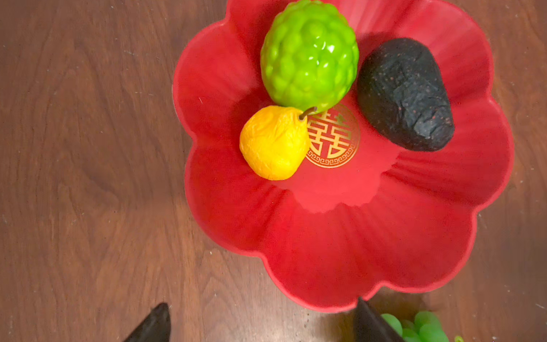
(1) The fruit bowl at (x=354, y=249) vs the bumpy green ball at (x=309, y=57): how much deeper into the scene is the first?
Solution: The fruit bowl at (x=354, y=249) is farther from the camera than the bumpy green ball at (x=309, y=57) by 0.033 m.
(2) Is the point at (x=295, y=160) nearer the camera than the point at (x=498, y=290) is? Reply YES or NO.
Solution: YES.
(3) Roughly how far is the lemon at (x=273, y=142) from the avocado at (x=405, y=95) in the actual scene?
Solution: The straight-line distance between the lemon at (x=273, y=142) and the avocado at (x=405, y=95) is 0.103 m.
